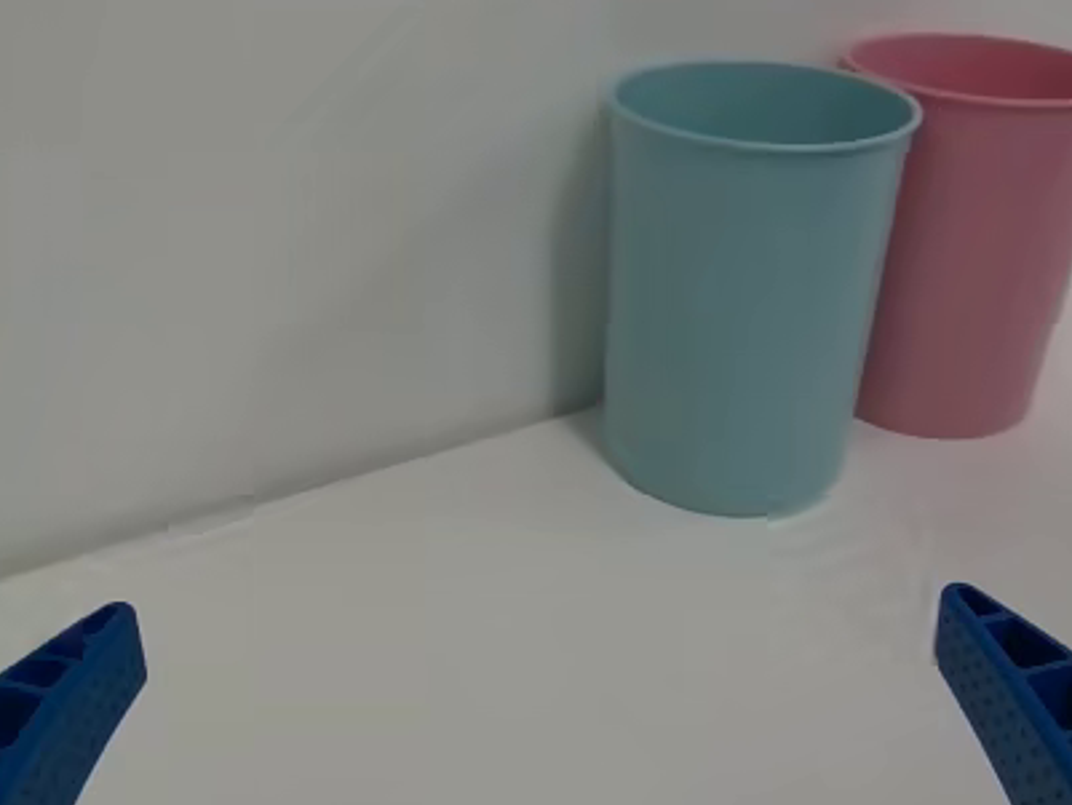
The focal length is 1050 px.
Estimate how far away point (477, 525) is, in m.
0.590
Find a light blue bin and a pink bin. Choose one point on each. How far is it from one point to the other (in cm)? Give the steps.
Light blue bin: pixel (747, 244), depth: about 51.8 cm
Pink bin: pixel (1001, 177), depth: about 58.7 cm
Gap across the image: about 16.2 cm
Depth gap = 58.7 - 51.8 = 6.9 cm
Distance = sqrt(gap across the image^2 + depth gap^2) = sqrt(16.2^2 + 6.9^2) = 17.6 cm
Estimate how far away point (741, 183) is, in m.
0.500
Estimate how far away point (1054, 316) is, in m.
0.662
